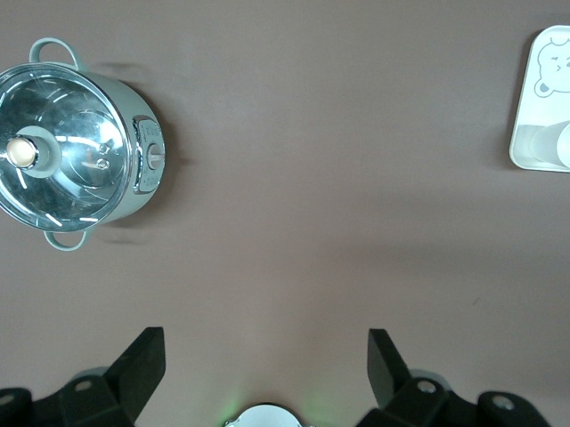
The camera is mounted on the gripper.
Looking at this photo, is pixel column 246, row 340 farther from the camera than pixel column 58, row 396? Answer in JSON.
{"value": true}
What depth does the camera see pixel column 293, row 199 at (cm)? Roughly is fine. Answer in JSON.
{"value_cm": 62}
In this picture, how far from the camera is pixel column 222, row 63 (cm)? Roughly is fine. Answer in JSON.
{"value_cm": 58}
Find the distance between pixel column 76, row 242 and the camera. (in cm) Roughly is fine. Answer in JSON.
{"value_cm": 66}
